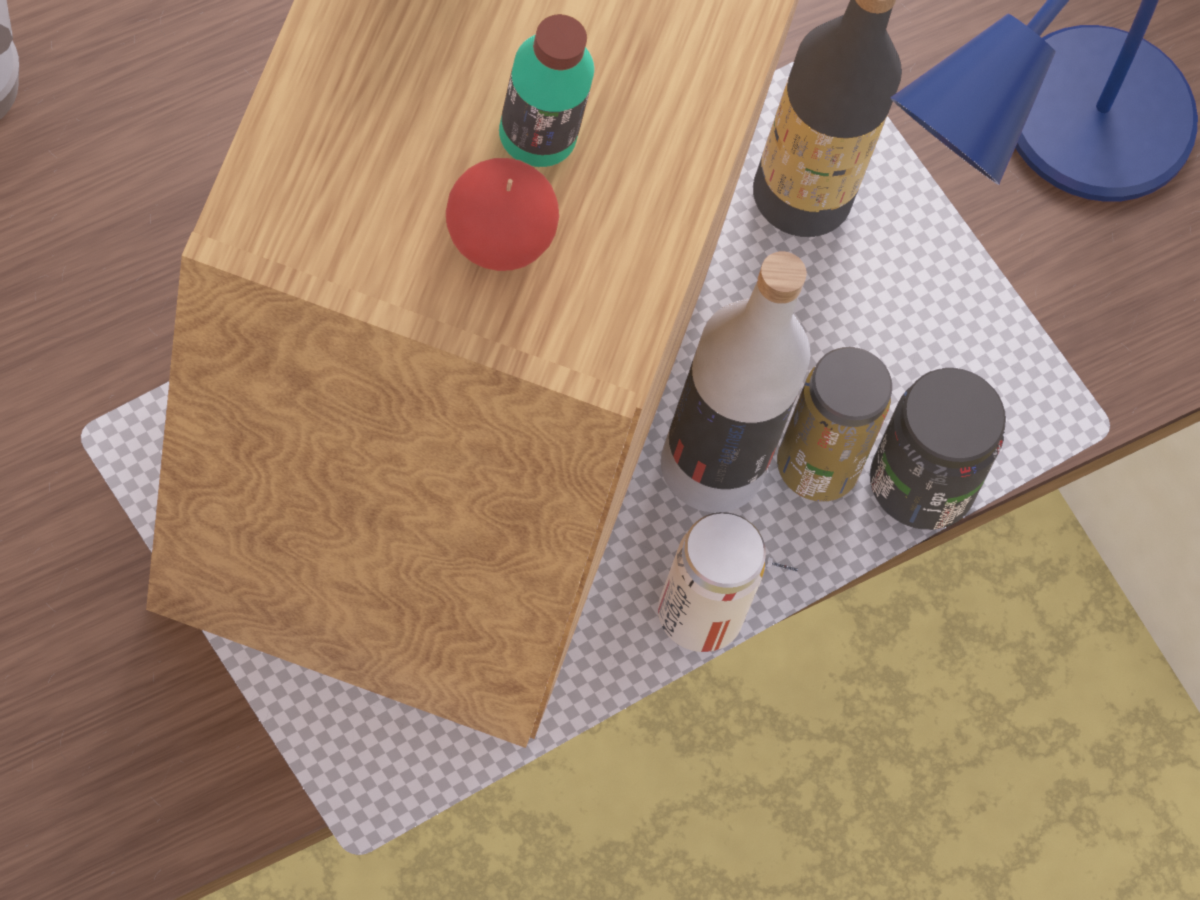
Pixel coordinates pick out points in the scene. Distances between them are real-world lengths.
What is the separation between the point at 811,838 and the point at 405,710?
108.1cm

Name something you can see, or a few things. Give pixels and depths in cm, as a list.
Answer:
- bottle [547,93]: 255.2 cm

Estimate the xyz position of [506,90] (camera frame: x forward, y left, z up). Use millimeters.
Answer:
(2646, 56, 217)

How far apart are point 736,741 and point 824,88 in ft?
3.758

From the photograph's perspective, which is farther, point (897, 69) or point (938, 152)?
point (938, 152)

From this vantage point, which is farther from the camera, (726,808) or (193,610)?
(726,808)

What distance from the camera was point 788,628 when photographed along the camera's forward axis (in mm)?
4140

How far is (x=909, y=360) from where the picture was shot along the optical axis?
10.525 ft

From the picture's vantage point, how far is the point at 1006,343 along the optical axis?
322.5 centimetres

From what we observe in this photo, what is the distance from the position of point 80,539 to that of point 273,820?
9.69 inches

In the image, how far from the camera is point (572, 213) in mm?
2616

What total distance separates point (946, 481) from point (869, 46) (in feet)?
1.012

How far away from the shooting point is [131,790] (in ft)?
9.802

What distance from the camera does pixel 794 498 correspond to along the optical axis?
3148mm

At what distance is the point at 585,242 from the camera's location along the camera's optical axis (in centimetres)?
260.9

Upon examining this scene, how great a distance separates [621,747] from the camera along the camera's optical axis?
13.340 feet

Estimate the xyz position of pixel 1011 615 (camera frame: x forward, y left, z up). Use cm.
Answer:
(417.7, -39.2, -15.8)

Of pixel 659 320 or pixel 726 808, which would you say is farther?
pixel 726 808
